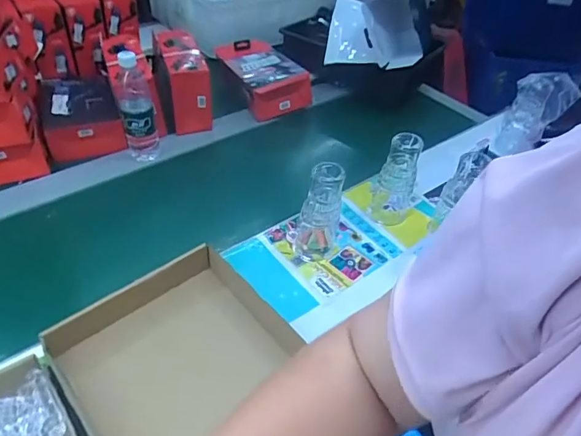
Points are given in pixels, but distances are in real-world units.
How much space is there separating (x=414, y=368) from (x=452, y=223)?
94 mm

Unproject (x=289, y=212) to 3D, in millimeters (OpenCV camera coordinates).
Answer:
(-3, -15, 1286)

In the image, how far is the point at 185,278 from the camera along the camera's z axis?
752mm

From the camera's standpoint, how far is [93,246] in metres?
1.04

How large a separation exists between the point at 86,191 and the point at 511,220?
890 millimetres

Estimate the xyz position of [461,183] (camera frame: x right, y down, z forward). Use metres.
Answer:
(0.303, -0.060, 0.809)

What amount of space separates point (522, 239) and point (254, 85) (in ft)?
3.16

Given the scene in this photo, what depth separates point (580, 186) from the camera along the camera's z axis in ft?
0.68

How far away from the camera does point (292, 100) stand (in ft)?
3.88

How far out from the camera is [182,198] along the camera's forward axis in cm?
109.8

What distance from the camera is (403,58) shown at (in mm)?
1156

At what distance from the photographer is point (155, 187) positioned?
3.400 ft

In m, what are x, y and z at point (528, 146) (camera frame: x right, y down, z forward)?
(0.559, -0.168, 1.073)

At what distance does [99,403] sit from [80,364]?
0.06 m

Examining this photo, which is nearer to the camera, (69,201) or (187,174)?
(69,201)

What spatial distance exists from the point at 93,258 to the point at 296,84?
2.128 feet

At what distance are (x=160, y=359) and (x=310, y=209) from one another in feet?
1.09

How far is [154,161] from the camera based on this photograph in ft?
3.25

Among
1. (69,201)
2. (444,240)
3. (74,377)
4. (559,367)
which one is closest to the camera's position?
(559,367)

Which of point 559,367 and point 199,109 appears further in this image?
point 199,109

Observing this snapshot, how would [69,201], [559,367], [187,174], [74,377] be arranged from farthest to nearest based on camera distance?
[187,174], [69,201], [74,377], [559,367]

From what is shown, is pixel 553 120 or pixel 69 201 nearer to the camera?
pixel 69 201

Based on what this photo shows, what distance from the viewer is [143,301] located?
0.71m
